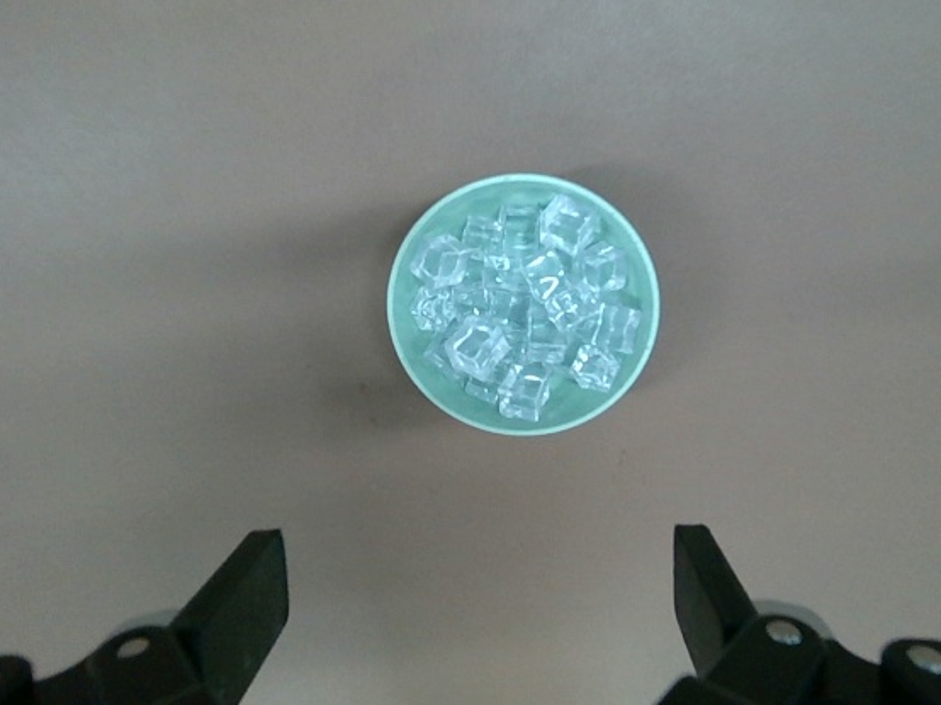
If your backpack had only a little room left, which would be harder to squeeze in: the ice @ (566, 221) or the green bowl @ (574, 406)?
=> the green bowl
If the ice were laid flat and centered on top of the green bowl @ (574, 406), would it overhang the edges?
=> no
